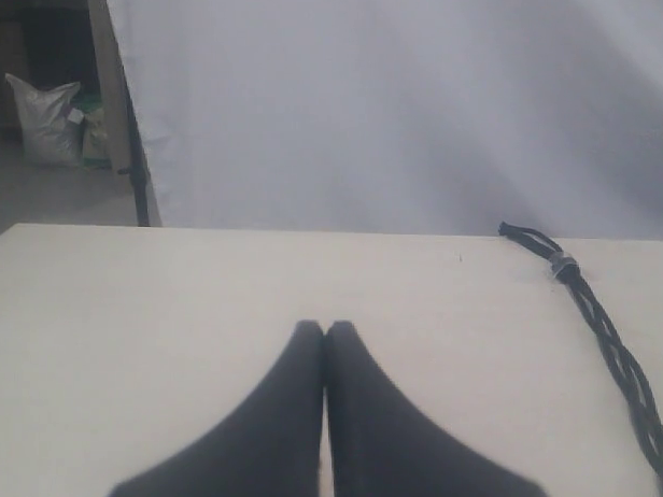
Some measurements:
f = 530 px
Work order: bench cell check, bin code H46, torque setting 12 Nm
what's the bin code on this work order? H46
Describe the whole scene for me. A mostly bare, pale tabletop fills the lower half, with the dark gripper fingers at the bottom centre and a braided black cable along the right side. A whitish sheet hangs behind the table. To the left of the sheet, there are bags on the floor in the background.
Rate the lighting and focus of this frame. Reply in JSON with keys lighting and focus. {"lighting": "dim, even, slightly hazy", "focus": "a bit soft"}
Pixel (643, 231) nearer to the lens than pixel (215, 328)? Yes or no? No
How far away does pixel (465, 396) sit from the point where this was shot? Roughly is fine. 43 cm
Guess how far the white sack near (45, 116) is from the lens. Roughly is fine. 288 cm
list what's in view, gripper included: gripper fingers, table, black braided cable, white sheet, dark post, bags
